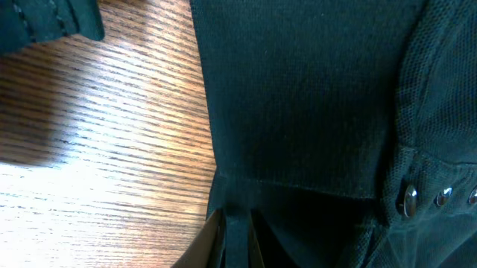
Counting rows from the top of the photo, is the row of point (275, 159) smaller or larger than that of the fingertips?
The row number is smaller for point (275, 159).
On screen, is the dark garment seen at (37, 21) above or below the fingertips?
The dark garment seen at (37, 21) appears above the fingertips in the shot.
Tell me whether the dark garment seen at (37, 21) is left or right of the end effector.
Confirmed: left.
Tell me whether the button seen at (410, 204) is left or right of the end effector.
Confirmed: right.
